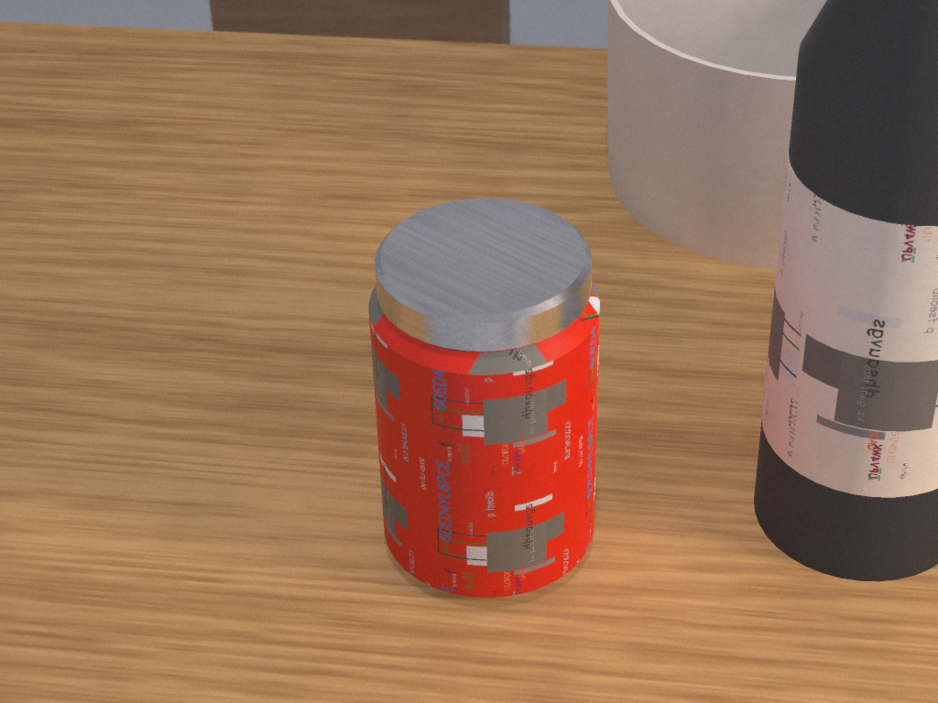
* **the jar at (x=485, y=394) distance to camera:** 56.4 cm.
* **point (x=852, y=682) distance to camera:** 59.2 cm.
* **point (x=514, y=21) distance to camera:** 286.6 cm.
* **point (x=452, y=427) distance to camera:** 57.4 cm.
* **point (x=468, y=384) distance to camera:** 56.2 cm.
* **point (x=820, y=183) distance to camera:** 54.9 cm.
